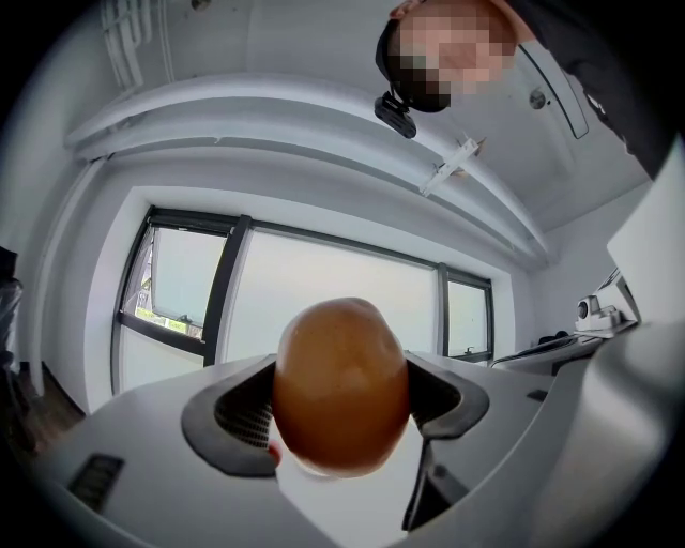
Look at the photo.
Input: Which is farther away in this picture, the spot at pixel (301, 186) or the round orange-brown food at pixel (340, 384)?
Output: The spot at pixel (301, 186).
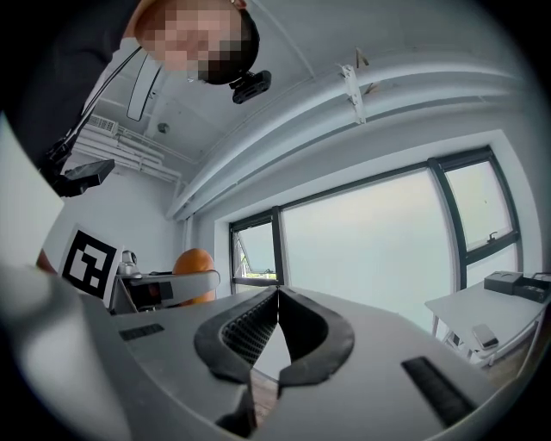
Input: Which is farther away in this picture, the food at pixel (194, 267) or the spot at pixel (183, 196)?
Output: The spot at pixel (183, 196).
